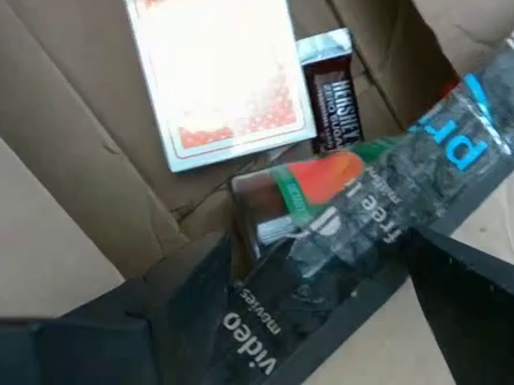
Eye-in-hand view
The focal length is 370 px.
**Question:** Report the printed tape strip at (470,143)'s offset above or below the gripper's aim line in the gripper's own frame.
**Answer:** It's 2.9 centimeters up in the gripper's frame.

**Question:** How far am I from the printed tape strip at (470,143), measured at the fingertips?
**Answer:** It measures 5.2 centimeters.

